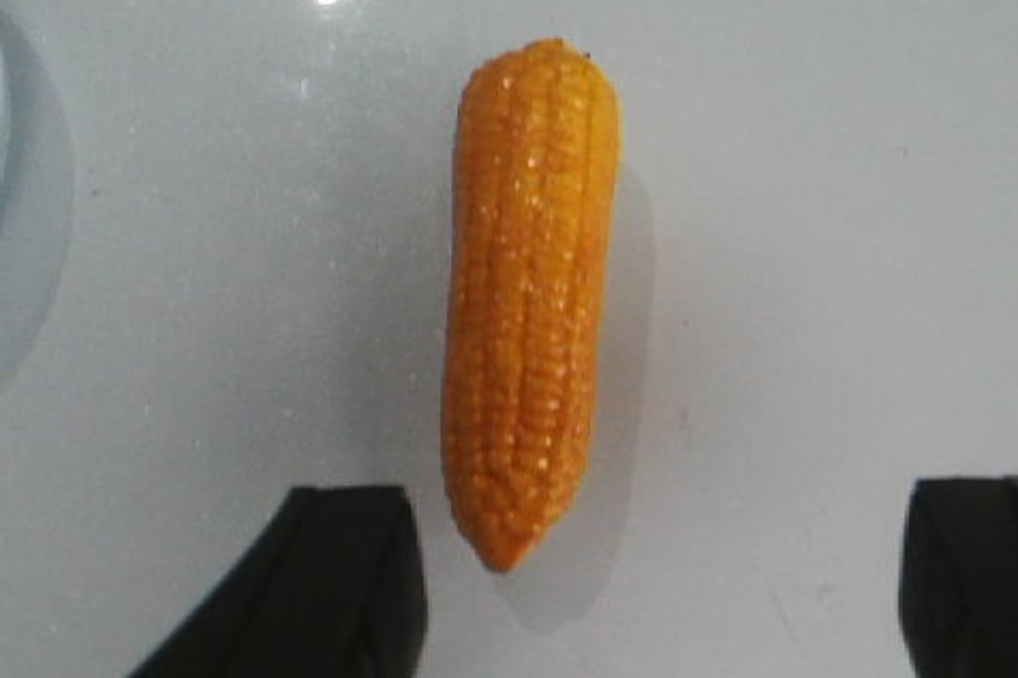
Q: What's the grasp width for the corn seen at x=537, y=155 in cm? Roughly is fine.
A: 4 cm
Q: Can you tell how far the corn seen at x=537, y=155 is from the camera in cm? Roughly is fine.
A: 27 cm
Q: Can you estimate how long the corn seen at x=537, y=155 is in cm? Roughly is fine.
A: 14 cm
